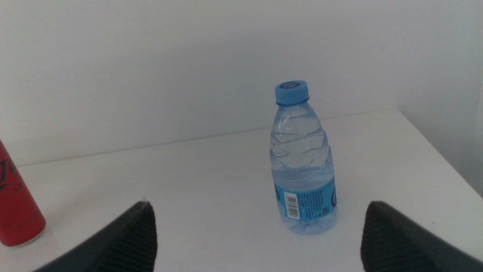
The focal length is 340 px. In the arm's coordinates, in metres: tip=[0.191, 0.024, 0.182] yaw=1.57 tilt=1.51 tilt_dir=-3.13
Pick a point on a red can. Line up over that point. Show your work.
Red can: at (15, 208)
Going straight down, the gripper lands: below the image
Offset right in the image ≈ -0.325 m
Offset up in the image ≈ 0.266 m
Image right, in the arm's axes = (cos(yaw), sin(yaw)) = (cos(1.57), sin(1.57)) = (0.001, 1.000)
Image up, in the arm's axes = (-sin(yaw), cos(yaw)) = (-1.000, 0.001)
Move = offset right × image right + offset up × image up = -0.325 × (0.001, 1.000) + 0.266 × (-1.000, 0.001) = (-0.266, -0.325) m
Target = tip + move = (0.191, 0.024) + (-0.266, -0.325) = (-0.075, -0.301) m
Length of the move = √((-0.266)² + (-0.325)²) = 0.420 m
Lined up already (within 0.02 m)? 0.420 ≥ 0.02, so no
